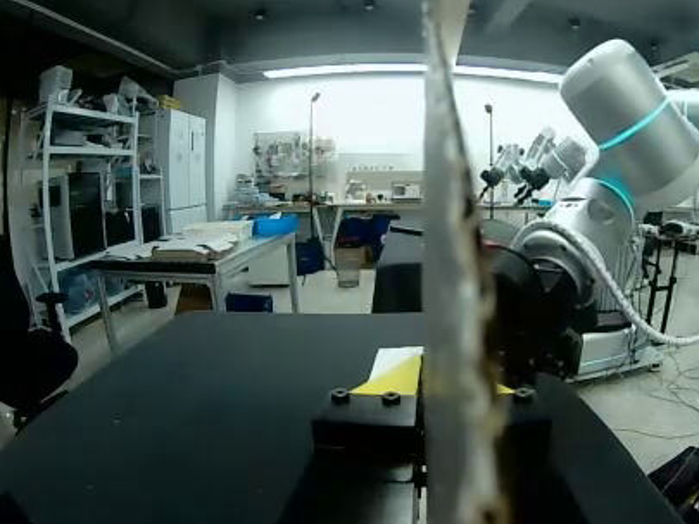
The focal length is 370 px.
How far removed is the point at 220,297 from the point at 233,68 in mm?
3895

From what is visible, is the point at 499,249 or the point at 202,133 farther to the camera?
the point at 202,133

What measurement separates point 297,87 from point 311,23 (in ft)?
2.953

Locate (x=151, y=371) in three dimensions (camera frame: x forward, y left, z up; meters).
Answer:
(0.496, 0.322, -0.174)

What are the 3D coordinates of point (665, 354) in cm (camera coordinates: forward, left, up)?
(146.7, -177.5, -60.4)

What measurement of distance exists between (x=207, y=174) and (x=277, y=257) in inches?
56.72

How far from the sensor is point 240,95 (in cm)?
452.6

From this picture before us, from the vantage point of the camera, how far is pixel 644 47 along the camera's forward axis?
10.410 ft

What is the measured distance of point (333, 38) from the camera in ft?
12.675

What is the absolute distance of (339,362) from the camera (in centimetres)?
53.3

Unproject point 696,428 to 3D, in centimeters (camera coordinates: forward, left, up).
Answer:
(86.8, -136.8, -77.1)

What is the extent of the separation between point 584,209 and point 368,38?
4.395 metres

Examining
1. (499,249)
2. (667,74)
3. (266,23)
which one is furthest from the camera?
(266,23)

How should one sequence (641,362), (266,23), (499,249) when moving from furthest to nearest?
1. (266,23)
2. (641,362)
3. (499,249)

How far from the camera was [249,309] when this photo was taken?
2.285m

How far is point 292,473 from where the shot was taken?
306 mm

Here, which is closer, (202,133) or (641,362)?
(641,362)

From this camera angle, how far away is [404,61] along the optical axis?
12.643 feet

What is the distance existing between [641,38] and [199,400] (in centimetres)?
579.8

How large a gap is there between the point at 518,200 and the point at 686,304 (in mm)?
2219

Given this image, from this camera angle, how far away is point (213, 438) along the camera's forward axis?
35.4cm

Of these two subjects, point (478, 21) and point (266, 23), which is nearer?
point (478, 21)

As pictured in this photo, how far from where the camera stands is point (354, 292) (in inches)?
134.61
